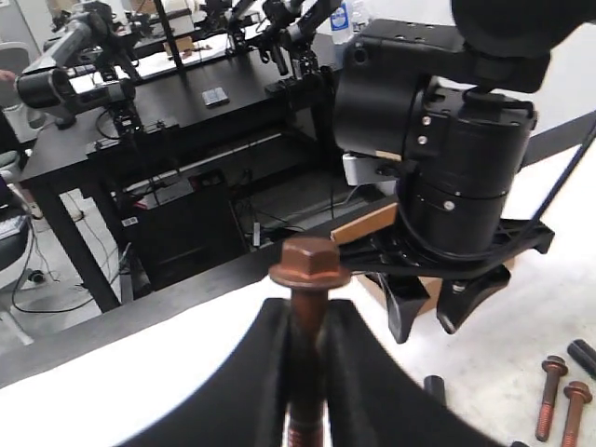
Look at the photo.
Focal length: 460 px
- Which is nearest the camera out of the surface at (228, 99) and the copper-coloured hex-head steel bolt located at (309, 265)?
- the copper-coloured hex-head steel bolt located at (309, 265)
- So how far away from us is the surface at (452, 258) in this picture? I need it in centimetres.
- Around 28.9 cm.
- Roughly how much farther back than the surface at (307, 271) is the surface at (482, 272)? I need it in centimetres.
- Roughly 19.8 cm.
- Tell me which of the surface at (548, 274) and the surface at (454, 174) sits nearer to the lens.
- The surface at (454, 174) is closest.
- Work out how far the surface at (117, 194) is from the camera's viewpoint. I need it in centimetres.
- Estimated at 217.3 cm.
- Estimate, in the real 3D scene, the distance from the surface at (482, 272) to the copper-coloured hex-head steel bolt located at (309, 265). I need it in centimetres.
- Roughly 23.3 cm in a straight line.
